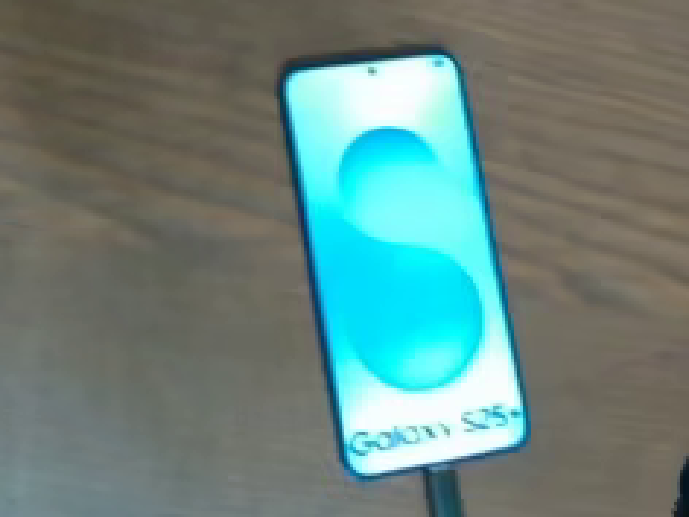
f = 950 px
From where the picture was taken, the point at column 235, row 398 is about 13.9 inches away.
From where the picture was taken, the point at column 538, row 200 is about 15.7 inches away.
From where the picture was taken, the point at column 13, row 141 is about 13.3 inches away.
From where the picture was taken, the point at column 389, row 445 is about 14.3 inches away.
